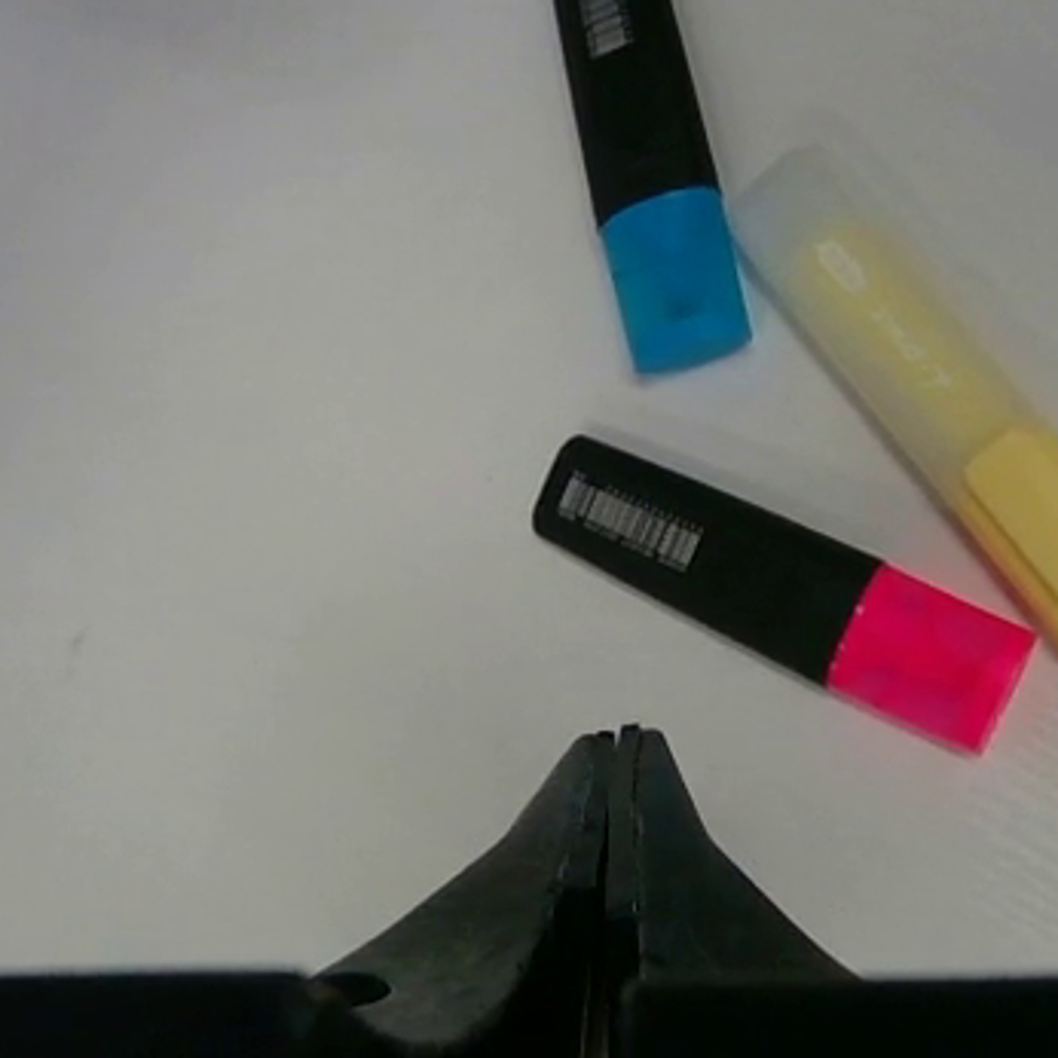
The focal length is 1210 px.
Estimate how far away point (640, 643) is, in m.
0.260
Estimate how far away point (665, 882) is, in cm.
9.6
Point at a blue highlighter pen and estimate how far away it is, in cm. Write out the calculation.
Position in the image: (646, 151)
Endpoints: (581, 145), (699, 115)
Size in the image = sqrt((699 - 581)^2 + (145 - 115)^2) = 122 px
Real size ≈ 2.6 cm
Distance from the camera = focal length * real size / size in the image = 1210 * 2.6 / 122 = 25.8 cm
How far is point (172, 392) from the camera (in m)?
0.303
